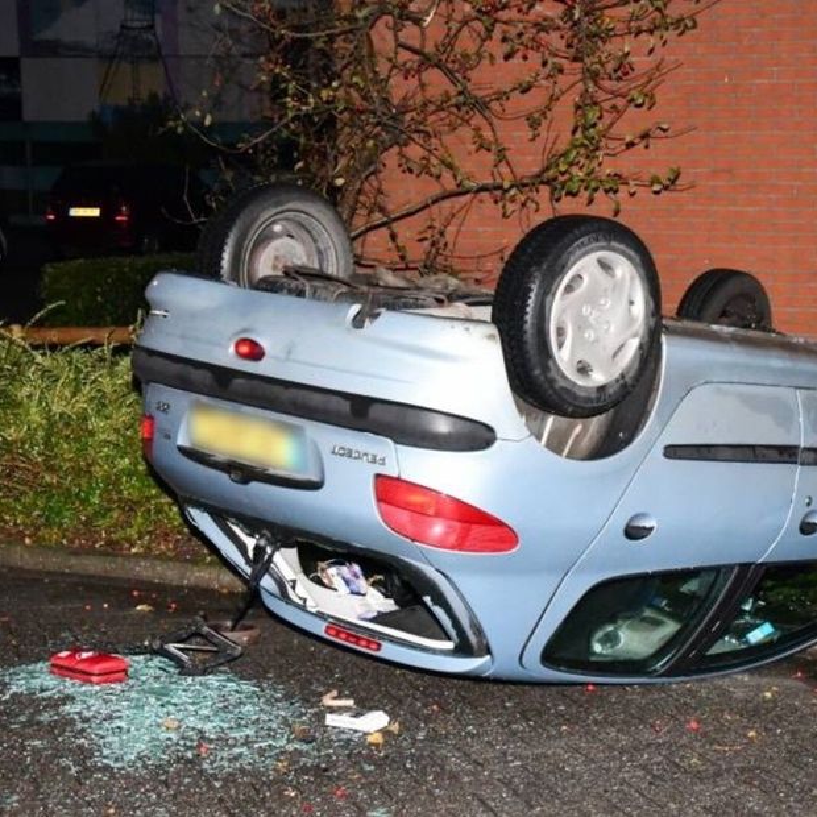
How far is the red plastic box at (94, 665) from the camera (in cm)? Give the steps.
Endpoints: (48, 661), (129, 671)
Actual size ≈ 29.2 cm
Size in pixels = sqrt((129 - 48)^2 + (671 - 661)^2) = 82 px
Focal length ≈ 1670 px
Depth = focal length * actual size / size in pixels = 1670 * 29.2 / 82 = 594.7 cm
